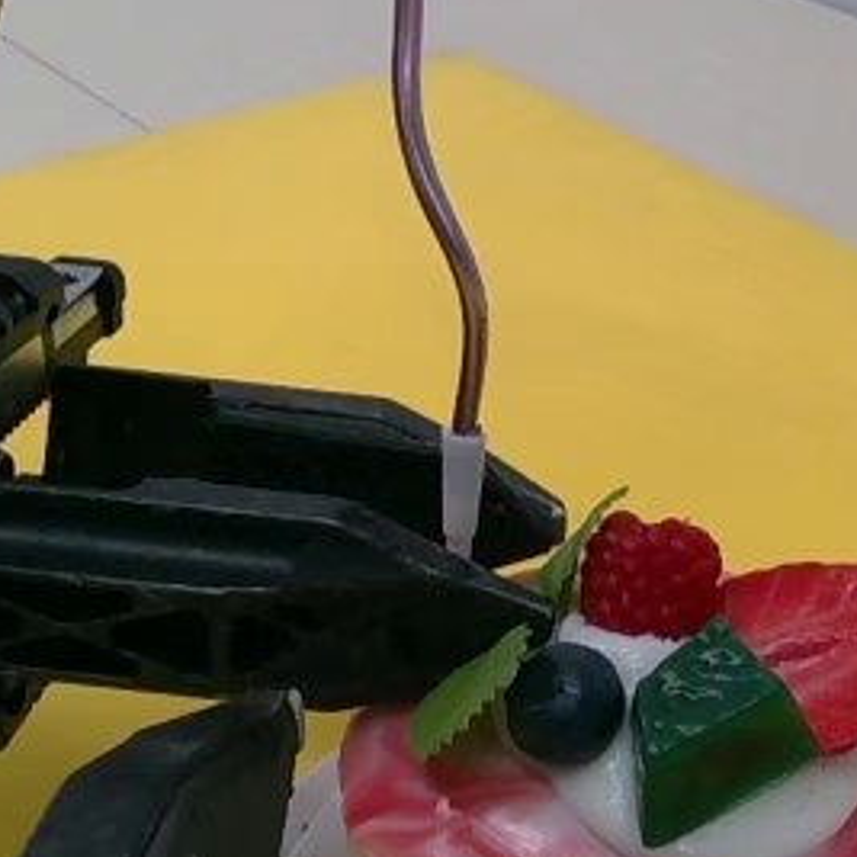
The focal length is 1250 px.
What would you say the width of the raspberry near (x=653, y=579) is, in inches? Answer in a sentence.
Side to side, the width of the raspberry near (x=653, y=579) is about 0.7 in.

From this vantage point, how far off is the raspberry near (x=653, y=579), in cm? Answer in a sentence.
Looking through the camera, the raspberry near (x=653, y=579) is about 15.7 cm away.

